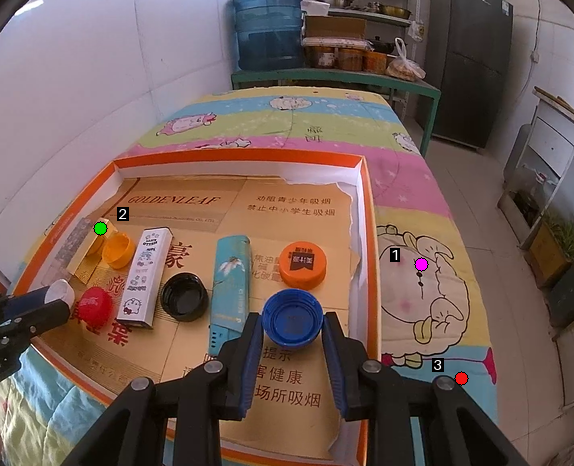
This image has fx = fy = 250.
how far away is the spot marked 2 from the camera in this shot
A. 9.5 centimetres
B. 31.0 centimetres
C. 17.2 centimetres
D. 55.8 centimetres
C. 17.2 centimetres

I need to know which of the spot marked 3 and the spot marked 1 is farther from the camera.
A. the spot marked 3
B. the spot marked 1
B. the spot marked 1

